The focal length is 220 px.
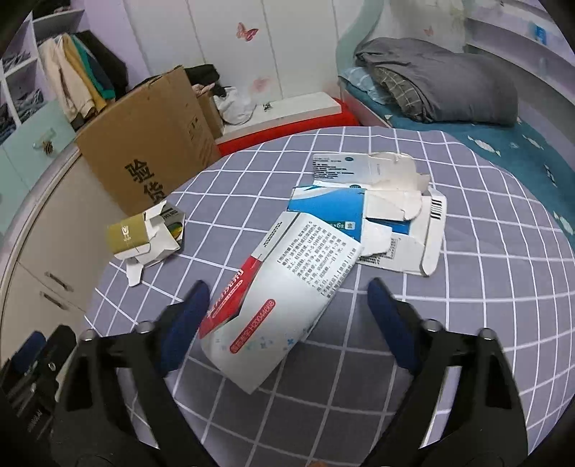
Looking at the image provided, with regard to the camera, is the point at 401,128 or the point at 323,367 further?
the point at 401,128

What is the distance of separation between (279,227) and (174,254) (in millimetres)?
112

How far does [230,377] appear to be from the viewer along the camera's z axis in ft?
0.302

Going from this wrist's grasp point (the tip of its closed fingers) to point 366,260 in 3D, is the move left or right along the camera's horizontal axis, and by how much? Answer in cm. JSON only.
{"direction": "right", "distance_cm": 5.2}

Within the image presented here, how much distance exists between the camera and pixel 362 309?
126mm

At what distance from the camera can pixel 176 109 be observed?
2.011 feet

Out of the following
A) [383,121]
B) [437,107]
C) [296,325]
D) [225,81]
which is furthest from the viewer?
[225,81]

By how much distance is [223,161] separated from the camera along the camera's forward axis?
262mm

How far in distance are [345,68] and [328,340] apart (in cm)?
143.8

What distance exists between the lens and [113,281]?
0.582 feet

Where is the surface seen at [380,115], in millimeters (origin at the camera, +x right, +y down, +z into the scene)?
(422, -491, 878)

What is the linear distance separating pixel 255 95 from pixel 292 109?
305 mm

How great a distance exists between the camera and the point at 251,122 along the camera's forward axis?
1.077 m

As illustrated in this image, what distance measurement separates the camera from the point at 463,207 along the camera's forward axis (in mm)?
153

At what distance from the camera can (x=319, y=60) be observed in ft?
3.514

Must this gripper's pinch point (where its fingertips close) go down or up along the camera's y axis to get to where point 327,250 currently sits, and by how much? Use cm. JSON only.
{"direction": "up", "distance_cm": 2.1}

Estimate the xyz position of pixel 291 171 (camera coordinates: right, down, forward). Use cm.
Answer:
(0.4, -5.1, 22.4)

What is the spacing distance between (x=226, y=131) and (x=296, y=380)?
1.164 meters

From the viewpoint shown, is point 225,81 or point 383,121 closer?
point 383,121

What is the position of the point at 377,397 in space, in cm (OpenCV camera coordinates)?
(5.0, 9.9, 8.8)

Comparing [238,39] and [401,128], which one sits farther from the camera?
[238,39]

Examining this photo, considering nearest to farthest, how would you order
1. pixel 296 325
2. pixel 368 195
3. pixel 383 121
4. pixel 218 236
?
1. pixel 296 325
2. pixel 368 195
3. pixel 218 236
4. pixel 383 121

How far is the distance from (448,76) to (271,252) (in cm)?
104.4

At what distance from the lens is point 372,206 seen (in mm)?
140

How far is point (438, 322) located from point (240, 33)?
4.605ft

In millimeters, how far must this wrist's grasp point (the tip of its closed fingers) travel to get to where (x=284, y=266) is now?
18

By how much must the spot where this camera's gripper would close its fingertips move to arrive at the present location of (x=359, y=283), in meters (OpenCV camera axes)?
(0.045, 0.004, 0.008)
